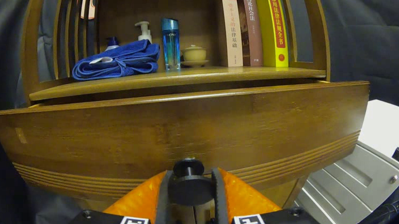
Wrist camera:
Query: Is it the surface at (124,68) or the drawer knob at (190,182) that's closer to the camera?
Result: The drawer knob at (190,182).
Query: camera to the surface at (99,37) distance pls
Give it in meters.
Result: About 0.487 m.
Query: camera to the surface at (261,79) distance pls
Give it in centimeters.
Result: About 24.6 cm.
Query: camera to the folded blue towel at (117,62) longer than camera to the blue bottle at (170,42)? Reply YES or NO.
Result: NO.
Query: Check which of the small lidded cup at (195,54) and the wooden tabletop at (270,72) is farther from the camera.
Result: The small lidded cup.
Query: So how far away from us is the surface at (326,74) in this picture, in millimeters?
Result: About 255 mm.
